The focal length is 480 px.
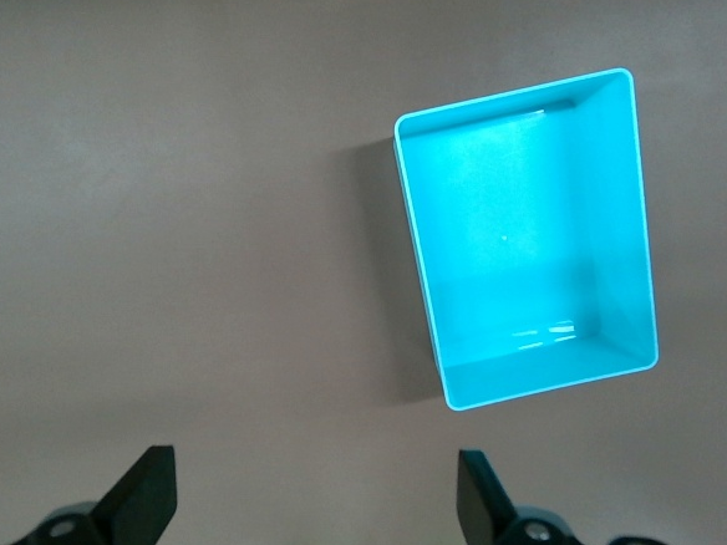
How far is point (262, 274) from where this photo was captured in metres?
0.598

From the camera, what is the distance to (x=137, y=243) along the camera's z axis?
58.4 cm

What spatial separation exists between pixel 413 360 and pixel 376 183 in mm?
231

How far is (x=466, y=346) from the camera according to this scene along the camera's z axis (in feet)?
2.047

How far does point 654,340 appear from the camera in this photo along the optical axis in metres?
0.531

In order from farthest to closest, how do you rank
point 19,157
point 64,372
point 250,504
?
point 250,504
point 64,372
point 19,157

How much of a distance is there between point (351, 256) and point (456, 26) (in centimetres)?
29.4

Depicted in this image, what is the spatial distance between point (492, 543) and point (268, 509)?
621 millimetres

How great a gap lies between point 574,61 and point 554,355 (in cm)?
35.3

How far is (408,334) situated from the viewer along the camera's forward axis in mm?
620

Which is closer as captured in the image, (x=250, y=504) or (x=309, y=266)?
(x=309, y=266)

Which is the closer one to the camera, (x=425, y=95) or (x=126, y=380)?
(x=425, y=95)

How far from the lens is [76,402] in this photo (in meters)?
0.612

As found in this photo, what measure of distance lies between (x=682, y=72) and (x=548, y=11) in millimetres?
180

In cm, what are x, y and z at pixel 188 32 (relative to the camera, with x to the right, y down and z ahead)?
(-20.0, -27.4, 54.9)

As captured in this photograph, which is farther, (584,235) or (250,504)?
(250,504)

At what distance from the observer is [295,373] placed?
62.1 cm

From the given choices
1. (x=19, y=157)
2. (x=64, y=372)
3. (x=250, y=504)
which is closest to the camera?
(x=19, y=157)

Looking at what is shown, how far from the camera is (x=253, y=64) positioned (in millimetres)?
558

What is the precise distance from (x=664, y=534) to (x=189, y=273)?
0.756m

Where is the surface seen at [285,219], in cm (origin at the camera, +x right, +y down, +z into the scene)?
(-9.5, -6.4, 58.9)

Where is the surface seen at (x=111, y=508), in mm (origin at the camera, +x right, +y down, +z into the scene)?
(-60, 57, 112)

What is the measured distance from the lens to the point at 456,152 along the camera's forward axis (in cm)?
58.5
